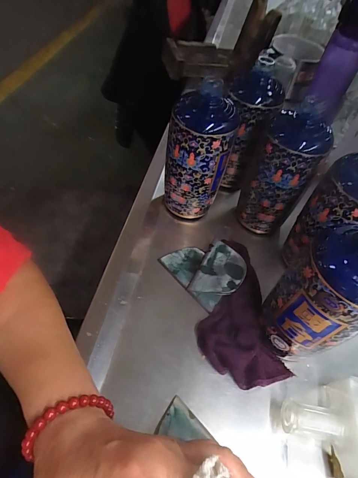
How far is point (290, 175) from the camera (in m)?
0.368
